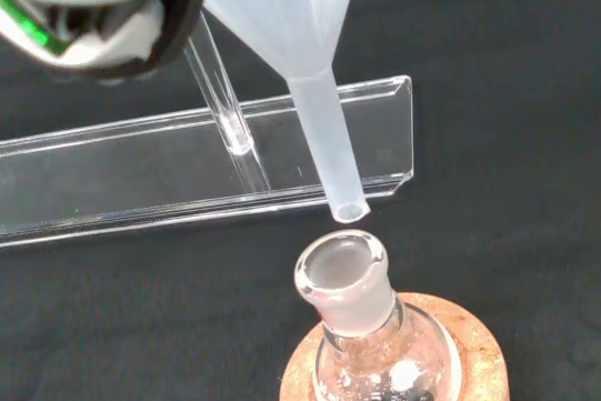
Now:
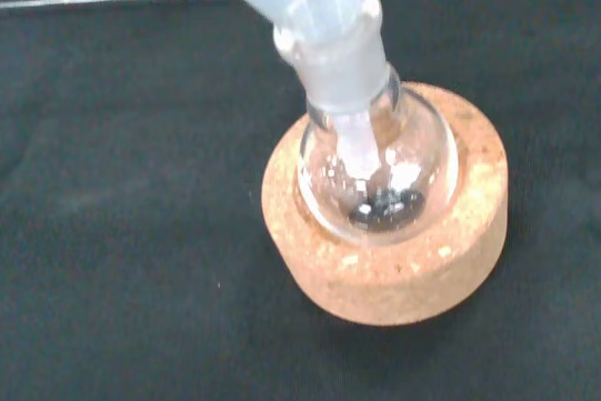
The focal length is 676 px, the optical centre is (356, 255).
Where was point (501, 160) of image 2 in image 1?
[498, 357]
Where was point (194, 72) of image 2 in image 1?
[198, 292]
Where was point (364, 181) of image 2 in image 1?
[379, 391]
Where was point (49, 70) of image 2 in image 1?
[57, 302]
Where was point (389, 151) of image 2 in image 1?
[399, 362]
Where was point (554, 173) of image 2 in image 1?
[544, 359]
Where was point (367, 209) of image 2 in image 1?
out of view
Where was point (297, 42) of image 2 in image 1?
[314, 286]
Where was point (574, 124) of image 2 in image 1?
[553, 311]
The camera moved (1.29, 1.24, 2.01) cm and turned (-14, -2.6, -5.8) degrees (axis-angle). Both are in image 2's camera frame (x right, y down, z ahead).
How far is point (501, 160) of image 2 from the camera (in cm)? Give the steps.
Same point in image 1: (498, 357)
Lens distortion: small
Without the rotation = (498, 357) rotated by (14, 2.6, 5.8) degrees = (526, 207)
Parallax in y = 207 - 160 = 47 px
Pixels from centre = 207 - 255 = -48 px
Depth = (focal length * move down - pixels from centre * move ahead) / parallax = (676 * 1.24 - (-48) * 2.01) / 47 = (838.24 - (-96.48)) / 47 = 934.72 / 47 = 19.9 cm
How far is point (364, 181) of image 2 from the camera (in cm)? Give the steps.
Same point in image 1: (379, 391)
Lens distortion: small
Without the rotation = (379, 391) rotated by (14, 2.6, 5.8) degrees = (404, 228)
Parallax in y = 228 - 181 = 47 px
Pixels from centre = 228 - 255 = -27 px
Depth = (focal length * move down - pixels from centre * move ahead) / parallax = (676 * 1.24 - (-27) * 2.01) / 47 = (838.24 - (-54.27)) / 47 = 892.51 / 47 = 19.0 cm
